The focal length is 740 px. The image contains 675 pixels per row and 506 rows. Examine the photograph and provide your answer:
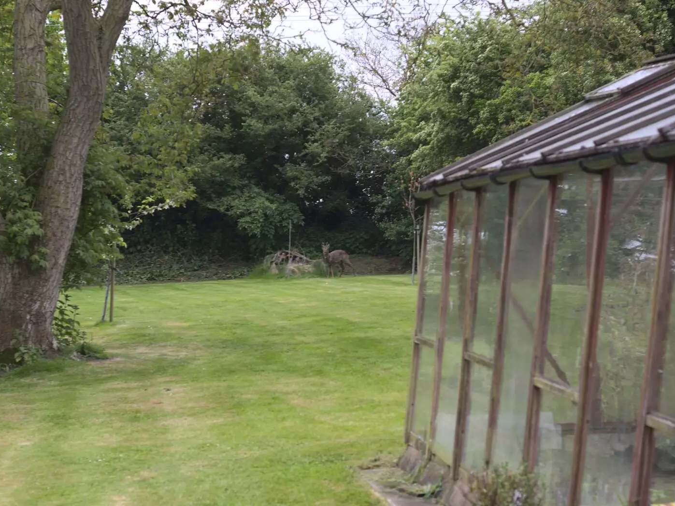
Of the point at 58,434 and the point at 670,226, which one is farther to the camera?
the point at 58,434

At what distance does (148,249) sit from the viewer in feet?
94.1

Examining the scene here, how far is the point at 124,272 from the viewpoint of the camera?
2717 cm

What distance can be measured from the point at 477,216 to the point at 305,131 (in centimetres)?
2551

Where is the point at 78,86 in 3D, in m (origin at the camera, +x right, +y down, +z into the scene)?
(-3.68, -2.36, 10.53)

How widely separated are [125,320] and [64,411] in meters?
8.11

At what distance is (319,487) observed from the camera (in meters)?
5.69

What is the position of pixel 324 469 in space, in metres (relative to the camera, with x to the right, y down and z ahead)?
(-0.10, 1.80, 6.11)

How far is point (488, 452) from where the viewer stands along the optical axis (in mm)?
4592

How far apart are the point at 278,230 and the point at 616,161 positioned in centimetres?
2624

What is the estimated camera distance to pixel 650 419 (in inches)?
124

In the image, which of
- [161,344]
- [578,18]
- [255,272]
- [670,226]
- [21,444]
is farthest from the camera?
[255,272]

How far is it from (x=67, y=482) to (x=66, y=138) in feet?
19.6

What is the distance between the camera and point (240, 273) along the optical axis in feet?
93.6

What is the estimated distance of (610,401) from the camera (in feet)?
11.9

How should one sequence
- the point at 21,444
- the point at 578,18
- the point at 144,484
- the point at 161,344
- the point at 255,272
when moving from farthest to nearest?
the point at 255,272 > the point at 161,344 > the point at 578,18 > the point at 21,444 > the point at 144,484

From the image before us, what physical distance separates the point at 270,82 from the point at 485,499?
88.9ft

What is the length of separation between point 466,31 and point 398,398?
10.7 metres

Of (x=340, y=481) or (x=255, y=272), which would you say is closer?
(x=340, y=481)

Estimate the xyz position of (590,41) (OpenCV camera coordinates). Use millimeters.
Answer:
(3855, -3226, 11146)

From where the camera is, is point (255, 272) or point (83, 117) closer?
point (83, 117)

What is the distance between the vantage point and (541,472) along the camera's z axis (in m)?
4.06

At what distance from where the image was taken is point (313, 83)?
30.0m
